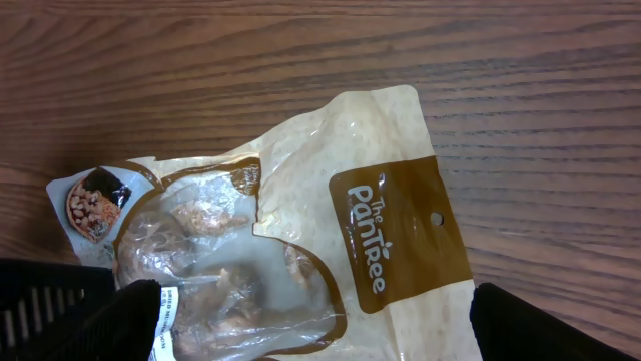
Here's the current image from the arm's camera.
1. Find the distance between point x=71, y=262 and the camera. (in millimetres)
228 millimetres
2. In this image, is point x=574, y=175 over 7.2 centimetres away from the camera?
Yes
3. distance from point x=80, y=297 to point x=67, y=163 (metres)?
0.130 metres
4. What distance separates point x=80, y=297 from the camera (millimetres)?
152 millimetres
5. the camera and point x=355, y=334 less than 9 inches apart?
Yes
